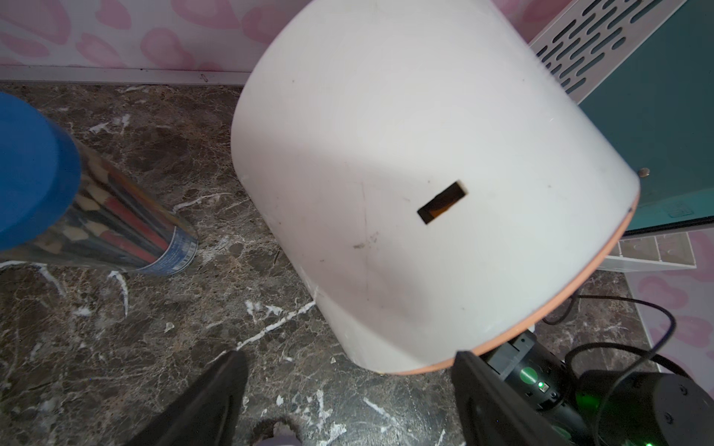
[request] What's the spacing between the jaw tips and the pencil tube located at (x=116, y=232)?
[reply] 169 mm
